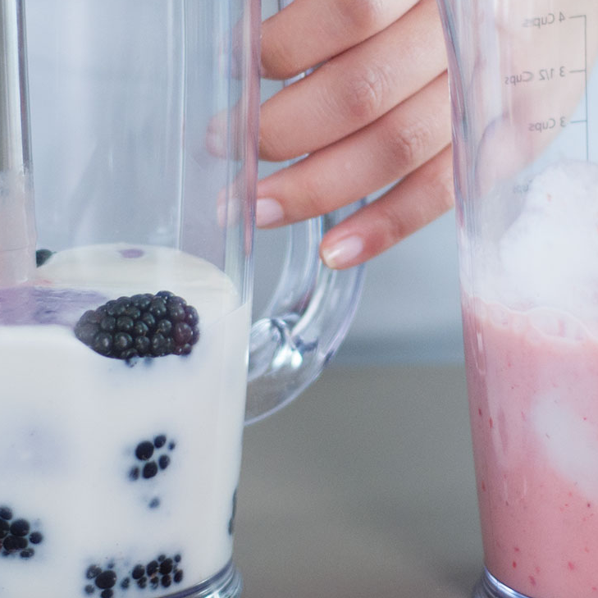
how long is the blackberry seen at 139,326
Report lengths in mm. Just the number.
31
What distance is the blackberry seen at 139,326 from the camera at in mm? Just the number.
731
